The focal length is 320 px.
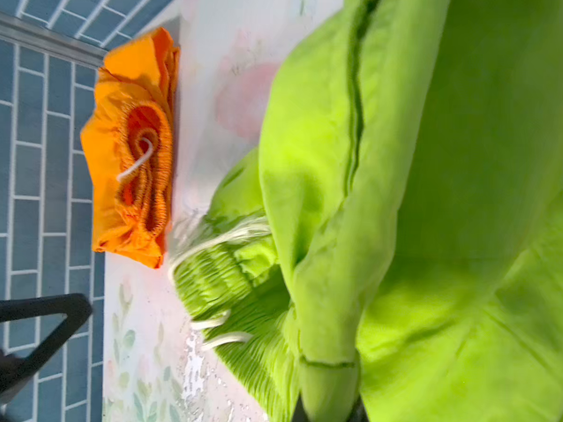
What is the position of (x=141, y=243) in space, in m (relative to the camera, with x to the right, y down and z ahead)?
(-0.192, 0.043, 0.481)

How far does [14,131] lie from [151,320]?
0.411 meters

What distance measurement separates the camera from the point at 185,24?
18.40 inches

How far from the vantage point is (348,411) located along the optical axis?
70 millimetres

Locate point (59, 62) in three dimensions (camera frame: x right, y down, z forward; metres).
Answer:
(-0.418, -0.268, 0.674)

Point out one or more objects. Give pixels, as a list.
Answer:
- lime green shorts [477, 211]

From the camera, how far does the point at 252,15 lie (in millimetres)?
357

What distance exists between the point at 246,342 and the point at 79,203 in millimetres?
594

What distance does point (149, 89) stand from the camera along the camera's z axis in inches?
18.93

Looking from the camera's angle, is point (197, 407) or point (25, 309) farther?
point (197, 407)

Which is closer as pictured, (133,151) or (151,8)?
(133,151)

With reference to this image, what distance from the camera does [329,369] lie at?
0.238 ft

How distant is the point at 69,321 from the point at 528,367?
25.0cm

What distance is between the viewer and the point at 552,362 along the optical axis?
131 millimetres

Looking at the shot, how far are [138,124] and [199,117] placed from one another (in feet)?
0.302

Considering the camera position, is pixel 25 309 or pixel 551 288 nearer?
pixel 551 288

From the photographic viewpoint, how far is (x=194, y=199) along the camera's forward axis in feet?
1.420

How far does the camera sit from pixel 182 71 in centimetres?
47.0
